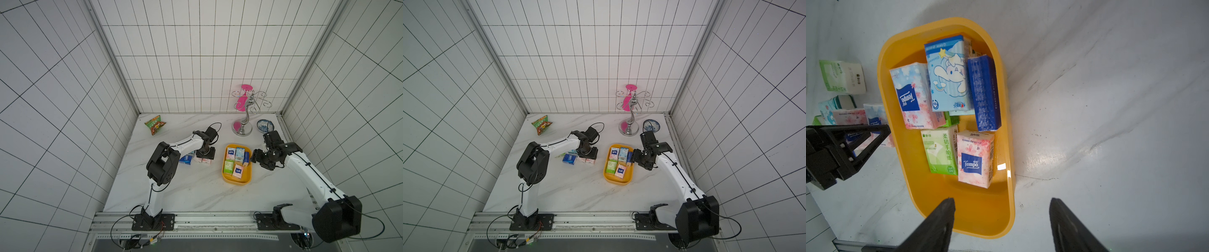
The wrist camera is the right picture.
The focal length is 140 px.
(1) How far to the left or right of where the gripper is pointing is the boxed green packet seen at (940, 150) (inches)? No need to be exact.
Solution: 4 in left.
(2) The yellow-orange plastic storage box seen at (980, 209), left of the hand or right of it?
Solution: Left, as far as I can tell.
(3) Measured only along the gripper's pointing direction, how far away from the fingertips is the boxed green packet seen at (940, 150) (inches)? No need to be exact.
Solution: Approx. 5 in.
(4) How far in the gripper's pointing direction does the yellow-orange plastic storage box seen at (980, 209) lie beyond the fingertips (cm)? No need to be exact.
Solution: Something like 8 cm.
